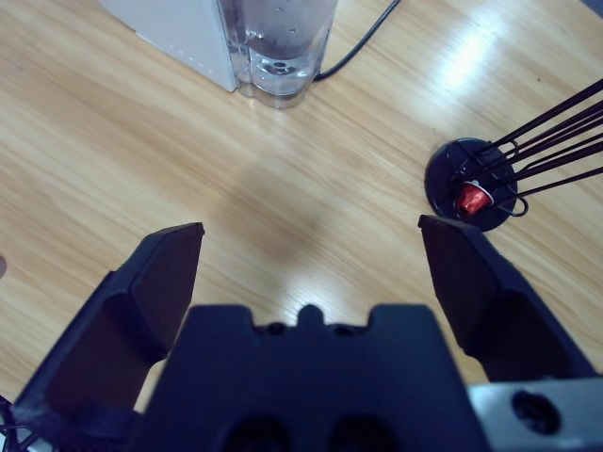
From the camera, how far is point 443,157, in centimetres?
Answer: Somewhere near 31.7cm.
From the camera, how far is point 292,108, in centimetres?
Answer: Somewhere near 31.3cm.
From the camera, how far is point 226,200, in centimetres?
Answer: Somewhere near 29.5cm.
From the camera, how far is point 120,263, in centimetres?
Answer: Somewhere near 27.5cm.
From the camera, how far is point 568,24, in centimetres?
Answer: Somewhere near 36.8cm.
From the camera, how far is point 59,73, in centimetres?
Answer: Somewhere near 28.8cm.
